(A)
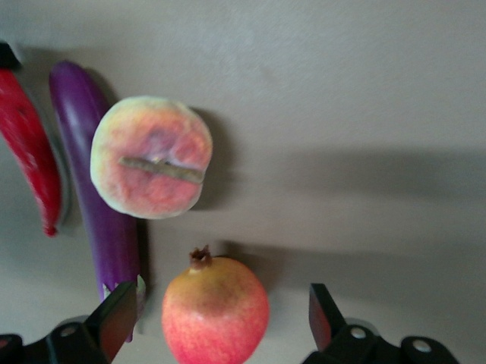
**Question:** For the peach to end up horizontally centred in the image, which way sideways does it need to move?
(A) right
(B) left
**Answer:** (A)

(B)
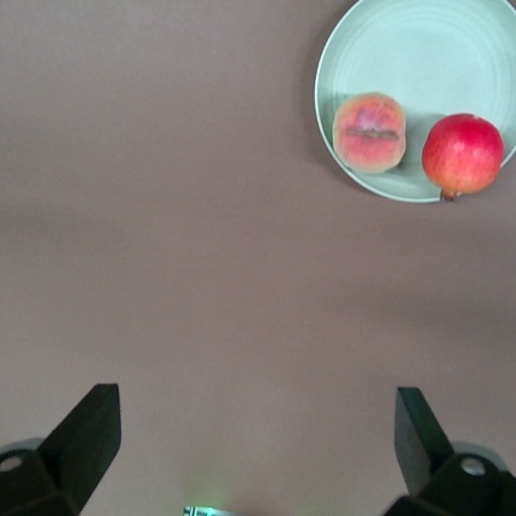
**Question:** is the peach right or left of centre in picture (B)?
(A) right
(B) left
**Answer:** (A)

